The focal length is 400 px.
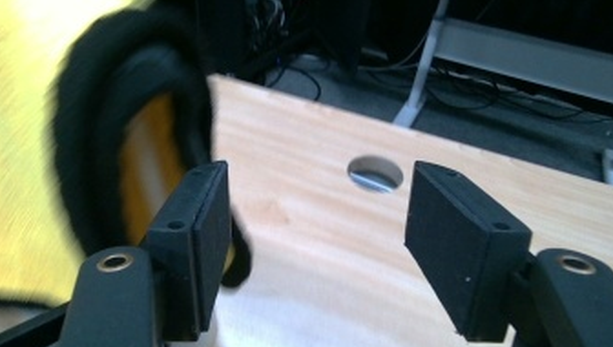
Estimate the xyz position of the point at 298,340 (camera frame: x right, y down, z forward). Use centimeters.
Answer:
(-0.5, 9.9, 23.4)

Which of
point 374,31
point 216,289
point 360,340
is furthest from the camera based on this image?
point 374,31

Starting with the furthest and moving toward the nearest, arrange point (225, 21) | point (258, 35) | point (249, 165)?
point (258, 35) > point (225, 21) > point (249, 165)

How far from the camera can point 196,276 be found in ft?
0.238

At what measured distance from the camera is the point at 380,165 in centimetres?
36.7

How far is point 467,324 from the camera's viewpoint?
0.263 feet

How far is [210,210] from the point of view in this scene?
81mm

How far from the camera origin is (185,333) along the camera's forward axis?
74 mm

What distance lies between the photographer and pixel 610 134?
163.2 centimetres

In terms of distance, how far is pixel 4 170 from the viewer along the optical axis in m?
0.137

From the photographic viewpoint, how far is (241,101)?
1.424ft

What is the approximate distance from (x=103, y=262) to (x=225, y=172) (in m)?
0.039

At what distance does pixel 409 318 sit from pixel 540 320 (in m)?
0.197

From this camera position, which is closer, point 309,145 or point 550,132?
point 309,145

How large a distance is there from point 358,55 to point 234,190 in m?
1.313

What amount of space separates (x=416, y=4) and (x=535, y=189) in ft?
5.201

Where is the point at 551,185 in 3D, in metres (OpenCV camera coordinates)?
(0.219, 0.011, 0.363)

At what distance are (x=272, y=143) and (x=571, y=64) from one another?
1358 mm

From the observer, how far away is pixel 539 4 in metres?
1.533

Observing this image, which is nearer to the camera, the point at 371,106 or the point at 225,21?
the point at 225,21

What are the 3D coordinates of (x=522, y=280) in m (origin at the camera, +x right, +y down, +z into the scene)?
(0.039, 0.019, 0.073)

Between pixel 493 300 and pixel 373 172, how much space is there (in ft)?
0.929

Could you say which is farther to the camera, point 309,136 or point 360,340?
point 309,136
